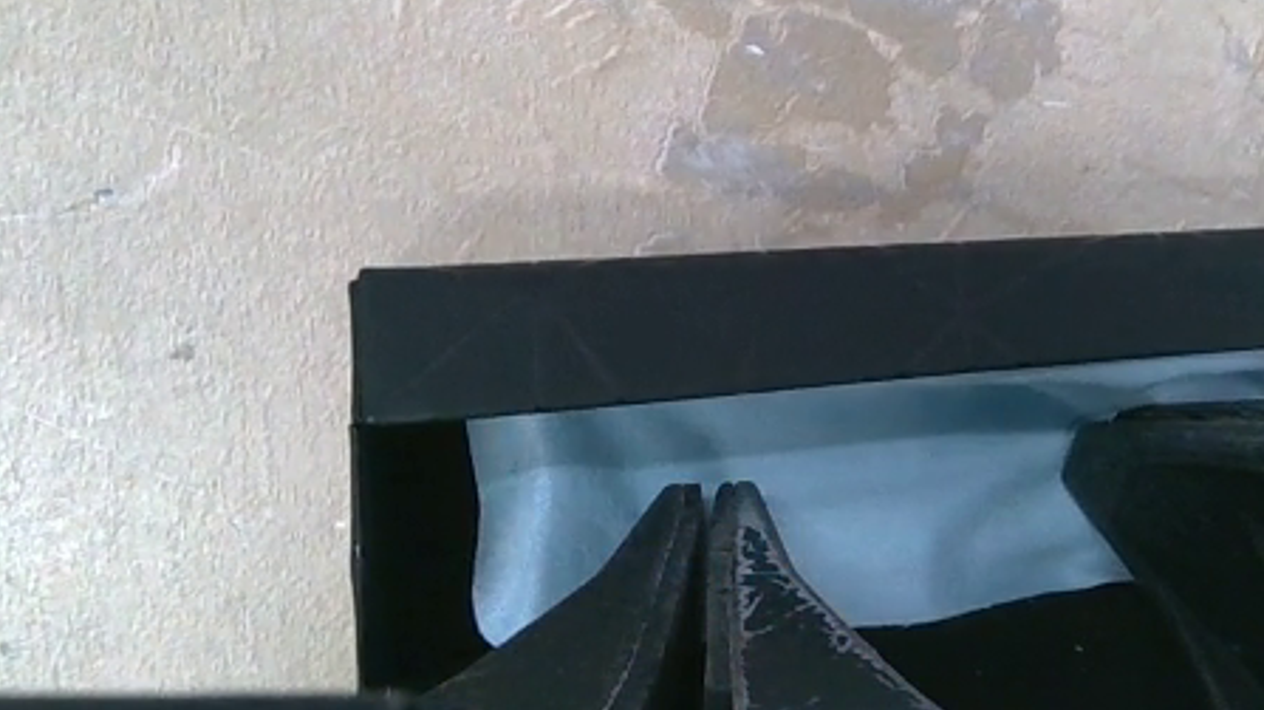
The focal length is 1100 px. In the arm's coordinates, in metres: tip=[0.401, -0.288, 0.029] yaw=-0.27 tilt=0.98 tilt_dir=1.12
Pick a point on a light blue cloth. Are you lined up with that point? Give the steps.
Light blue cloth: pixel (920, 504)
Going straight down, the gripper lands at: (693, 506)
Gap right in the picture ≈ 0.032 m
Gap up in the picture ≈ 0.000 m
Picture right, in the arm's axes = (cos(yaw), sin(yaw)) = (cos(-0.27), sin(-0.27)) = (0.964, -0.267)
Picture up, in the arm's axes = (-sin(yaw), cos(yaw)) = (0.267, 0.964)
Move = gap right * picture right + gap up * picture up = 0.032 * (0.964, -0.267) + 0.000 * (0.267, 0.964) = (0.031, -0.009) m
New position = tip + move = (0.401, -0.288) + (0.031, -0.009) = (0.432, -0.297) m
Distance to move = sqrt(0.031^2 + (-0.009)^2) = 0.032 m
Lined up (within 0.02 m)? 0.032 >= 0.02, so no
